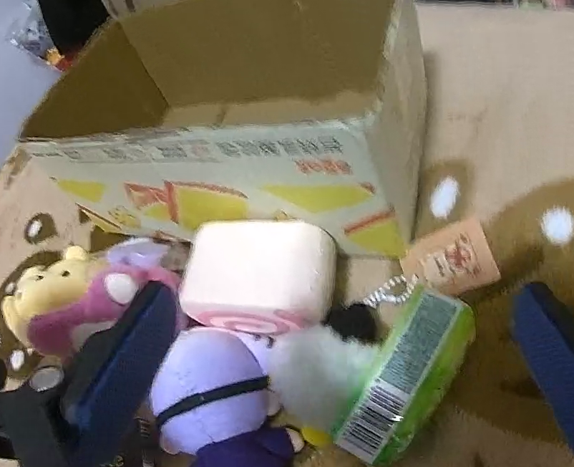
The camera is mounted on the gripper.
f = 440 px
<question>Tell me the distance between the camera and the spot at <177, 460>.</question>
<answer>23.6 cm</answer>
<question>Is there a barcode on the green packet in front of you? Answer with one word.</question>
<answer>Yes</answer>
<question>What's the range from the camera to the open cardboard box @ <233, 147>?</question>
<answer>19.2 cm</answer>
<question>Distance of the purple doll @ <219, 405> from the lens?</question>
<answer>20.1 cm</answer>
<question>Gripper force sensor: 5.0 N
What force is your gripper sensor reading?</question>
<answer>My gripper force sensor reads 5.0 N.</answer>
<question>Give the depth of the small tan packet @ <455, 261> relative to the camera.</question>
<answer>22.4 cm</answer>
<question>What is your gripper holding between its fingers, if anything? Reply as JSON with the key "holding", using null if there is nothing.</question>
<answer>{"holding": null}</answer>
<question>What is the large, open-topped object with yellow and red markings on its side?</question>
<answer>A cardboard box</answer>
